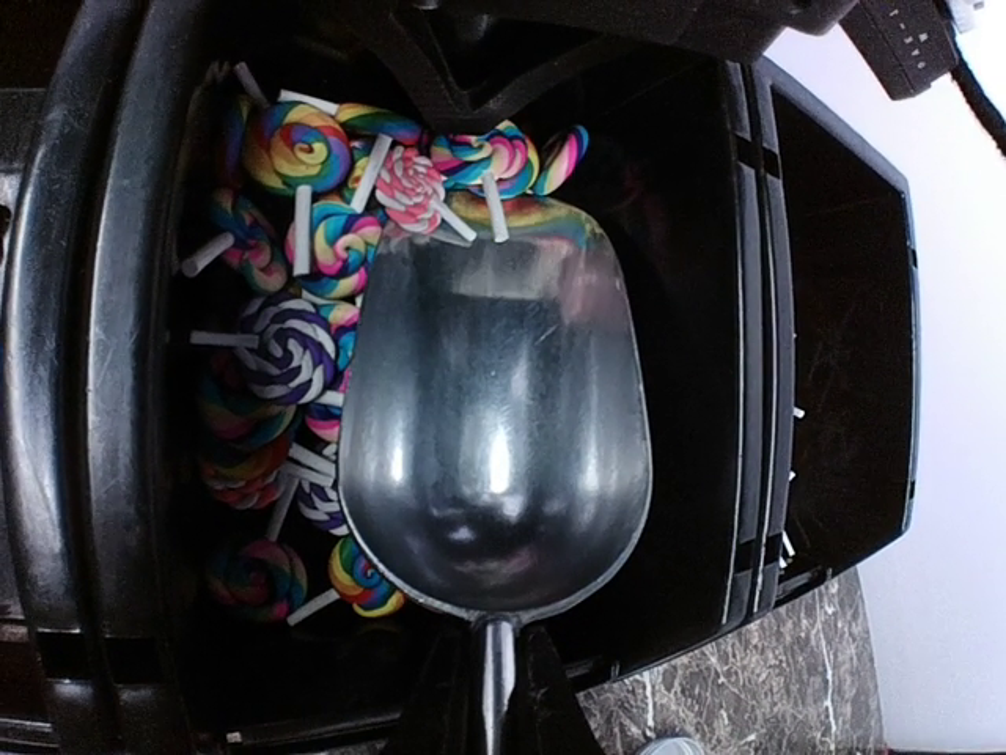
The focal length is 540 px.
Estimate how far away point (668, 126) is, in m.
0.117
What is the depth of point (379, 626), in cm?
13.4
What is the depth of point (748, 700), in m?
0.317
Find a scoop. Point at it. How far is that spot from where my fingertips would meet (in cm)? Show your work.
Where the fingertips would meet: pixel (490, 651), depth ~ 9.4 cm
Scoop: pixel (495, 425), depth ~ 10.0 cm
Ahead = object depth - fingertip depth = 10.0 - 9.4 = 0.6 cm
Right of the fingertips ~ 0.1 cm
Down from the fingertips ~ -4.3 cm
Straight-line distance = sqrt(ahead**2 + right**2 + down**2) = sqrt(0.6**2 + 0.1**2 + (-4.3)**2) = 4.3 cm
